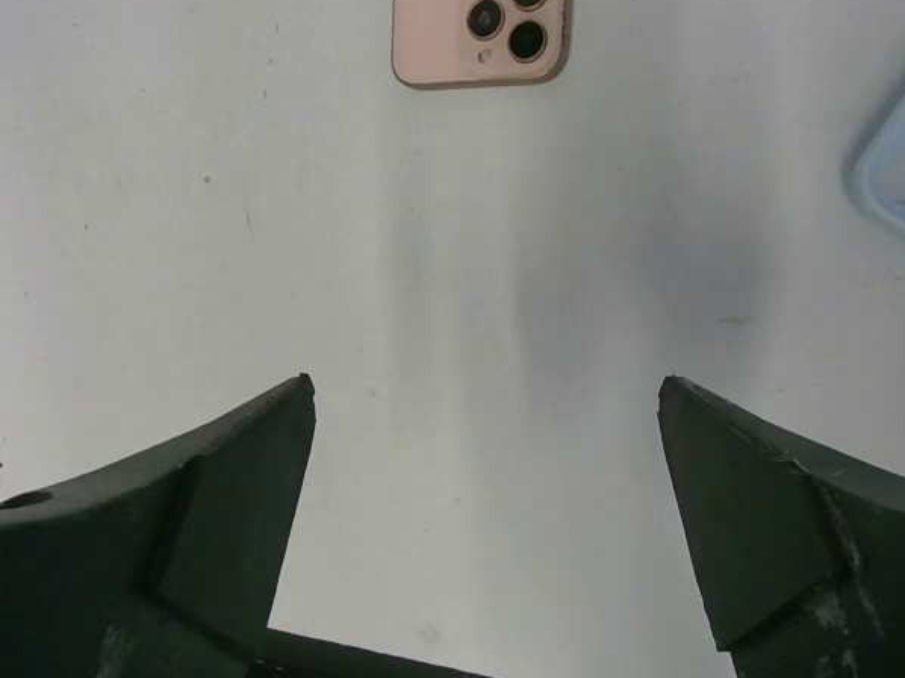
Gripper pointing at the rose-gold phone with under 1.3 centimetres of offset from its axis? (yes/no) No
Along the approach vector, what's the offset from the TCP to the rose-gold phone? 15.3 centimetres
